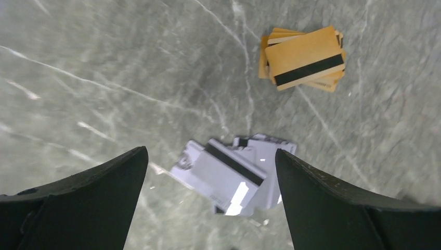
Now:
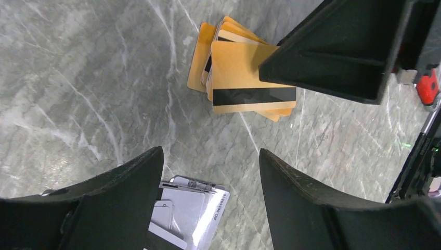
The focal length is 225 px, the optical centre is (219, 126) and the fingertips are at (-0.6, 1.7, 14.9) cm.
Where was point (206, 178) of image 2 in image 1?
[278, 135]
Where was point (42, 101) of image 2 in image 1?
[186, 94]
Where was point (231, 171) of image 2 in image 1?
[297, 131]
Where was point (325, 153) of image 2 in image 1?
[397, 116]
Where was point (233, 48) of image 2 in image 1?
[279, 47]
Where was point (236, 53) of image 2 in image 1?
[283, 49]
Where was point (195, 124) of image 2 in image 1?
[265, 99]
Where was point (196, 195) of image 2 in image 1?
[271, 145]
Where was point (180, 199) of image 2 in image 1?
[260, 147]
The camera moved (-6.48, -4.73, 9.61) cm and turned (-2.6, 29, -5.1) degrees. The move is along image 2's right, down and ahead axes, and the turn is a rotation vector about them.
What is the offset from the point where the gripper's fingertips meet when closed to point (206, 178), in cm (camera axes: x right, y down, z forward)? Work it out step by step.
Match in image 1: (278, 135)
Lens distortion: small
Corrected for the turn = (278, 135) rotated by (2.6, -29, 5.1) degrees = (161, 125)
Parallax in y = 125 − 178 = -53 px
Pixels from centre = 125 − 126 = -1 px
Depth = (focal length × move down − pixels from centre × move ahead) / parallax = (225 × (-4.73) − (-1) × 9.61) / (-53) = (-1064.25 − (-9.61)) / (-53) = -1054.64 / (-53) = 19.9 cm
Right of the camera = (x − centre x) × depth / focal length = (206 − 219) × 19.9 / 225 = -1.1 cm
Down from the camera = (y − centre y) × depth / focal length = (178 − 126) × 19.9 / 225 = 4.6 cm
Offset = (right, down, depth) − fingertips = (-1.1, 4.6, 19.9) − (-0.6, 1.7, 14.9) = (-0.5, 2.9, 5.0) cm
Between the fingers? no
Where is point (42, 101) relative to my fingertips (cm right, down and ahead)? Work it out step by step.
Match in image 1: (186, 94)
Lens distortion: small
Corrected for the turn = (186, 94) rotated by (2.6, -29, 5.1) degrees = (51, 65)
Parallax in y = 65 − 101 = -36 px
Pixels from centre = 65 − 126 = -61 px
Depth = (focal length × move down − pixels from centre × move ahead) / parallax = (225 × (-4.73) − (-61) × 9.61) / (-36) = (-1064.25 − (-586.21)) / (-36) = -478.04 / (-36) = 13.3 cm
Right of the camera = (x − centre x) × depth / focal length = (42 − 219) × 13.3 / 225 = -10.5 cm
Down from the camera = (y − centre y) × depth / focal length = (101 − 126) × 13.3 / 225 = -1.5 cm
Offset = (right, down, depth) − fingertips = (-10.5, -1.5, 13.3) − (-0.6, 1.7, 14.9) = (-9.9, -3.2, -1.6) cm
Between the fingers? no
